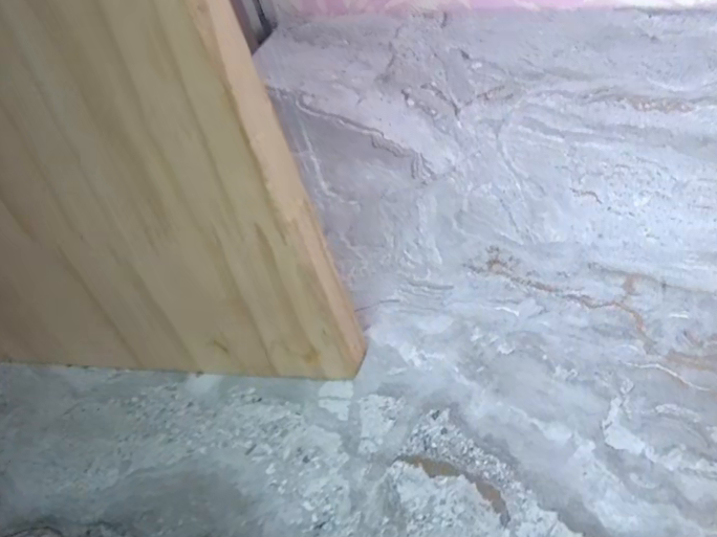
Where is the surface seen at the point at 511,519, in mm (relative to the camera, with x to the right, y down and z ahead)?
(40, 62, 181)

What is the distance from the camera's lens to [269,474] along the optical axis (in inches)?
8.59

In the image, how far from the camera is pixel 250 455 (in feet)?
0.74

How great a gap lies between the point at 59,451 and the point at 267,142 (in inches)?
4.75

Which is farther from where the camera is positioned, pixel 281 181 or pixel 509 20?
pixel 509 20

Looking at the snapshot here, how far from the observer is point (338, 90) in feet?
1.25

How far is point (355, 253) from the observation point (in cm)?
28.1

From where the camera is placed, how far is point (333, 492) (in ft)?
0.68

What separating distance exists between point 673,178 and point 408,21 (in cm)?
21.2

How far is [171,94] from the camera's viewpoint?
0.19 meters

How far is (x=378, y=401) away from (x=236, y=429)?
0.04 meters

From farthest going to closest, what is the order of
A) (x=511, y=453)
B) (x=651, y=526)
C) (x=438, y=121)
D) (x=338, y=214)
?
(x=438, y=121)
(x=338, y=214)
(x=511, y=453)
(x=651, y=526)

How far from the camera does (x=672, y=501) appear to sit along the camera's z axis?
16.8 cm

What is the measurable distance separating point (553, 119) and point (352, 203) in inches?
3.77

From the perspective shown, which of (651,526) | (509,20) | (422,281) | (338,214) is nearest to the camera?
(651,526)

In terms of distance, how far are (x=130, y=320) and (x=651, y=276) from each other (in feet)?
0.55

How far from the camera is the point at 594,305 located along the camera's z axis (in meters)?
0.23

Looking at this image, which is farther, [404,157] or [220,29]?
[404,157]

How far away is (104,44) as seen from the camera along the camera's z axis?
0.599 ft

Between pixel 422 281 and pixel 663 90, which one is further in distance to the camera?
pixel 663 90

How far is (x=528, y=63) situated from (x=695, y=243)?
154 mm

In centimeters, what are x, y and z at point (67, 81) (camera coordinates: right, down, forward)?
(-6.2, -4.0, 19.3)

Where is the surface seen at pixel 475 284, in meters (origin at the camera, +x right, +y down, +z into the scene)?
(0.042, 0.005, 0.251)
